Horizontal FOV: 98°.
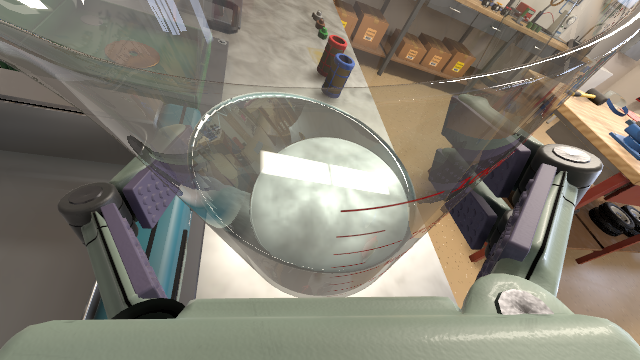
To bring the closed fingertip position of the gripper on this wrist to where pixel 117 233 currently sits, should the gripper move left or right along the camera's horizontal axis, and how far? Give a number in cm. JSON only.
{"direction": "left", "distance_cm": 5.2}

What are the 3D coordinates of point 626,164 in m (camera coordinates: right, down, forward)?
(1.260, -0.064, 1.141)

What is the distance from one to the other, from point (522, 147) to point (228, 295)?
287mm

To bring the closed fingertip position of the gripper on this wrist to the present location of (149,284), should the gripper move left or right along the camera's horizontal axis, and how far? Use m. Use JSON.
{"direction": "left", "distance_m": 0.036}

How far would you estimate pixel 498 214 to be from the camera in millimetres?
101

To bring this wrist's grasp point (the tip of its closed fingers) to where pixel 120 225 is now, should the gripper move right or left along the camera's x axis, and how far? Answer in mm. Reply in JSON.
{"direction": "left", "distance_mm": 53}

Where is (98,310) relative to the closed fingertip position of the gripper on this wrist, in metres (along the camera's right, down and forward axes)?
(-0.106, 0.080, 0.005)

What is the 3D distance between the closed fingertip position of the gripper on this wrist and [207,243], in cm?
23.8

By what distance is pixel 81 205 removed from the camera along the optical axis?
0.262 ft

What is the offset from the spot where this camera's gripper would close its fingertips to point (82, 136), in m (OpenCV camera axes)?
(-0.178, -0.016, 0.080)

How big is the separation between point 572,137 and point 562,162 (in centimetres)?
178.4

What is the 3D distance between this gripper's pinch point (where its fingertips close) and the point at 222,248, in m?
0.235

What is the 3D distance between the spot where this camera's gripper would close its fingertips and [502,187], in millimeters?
74

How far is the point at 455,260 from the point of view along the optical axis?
5.597 ft

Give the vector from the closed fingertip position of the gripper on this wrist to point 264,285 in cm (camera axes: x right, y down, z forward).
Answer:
(-6.0, 13.3, 17.7)

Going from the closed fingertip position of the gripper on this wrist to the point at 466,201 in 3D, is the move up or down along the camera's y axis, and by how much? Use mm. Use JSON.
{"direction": "down", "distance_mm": 25}

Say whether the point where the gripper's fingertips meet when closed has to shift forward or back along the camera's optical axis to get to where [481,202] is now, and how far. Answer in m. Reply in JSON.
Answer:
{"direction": "back", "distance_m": 0.027}

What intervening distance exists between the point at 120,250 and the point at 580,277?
9.552ft

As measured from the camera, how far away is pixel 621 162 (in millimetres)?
1156

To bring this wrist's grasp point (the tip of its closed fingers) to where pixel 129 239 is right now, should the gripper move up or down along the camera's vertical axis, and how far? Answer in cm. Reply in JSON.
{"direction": "down", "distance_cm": 3.2}
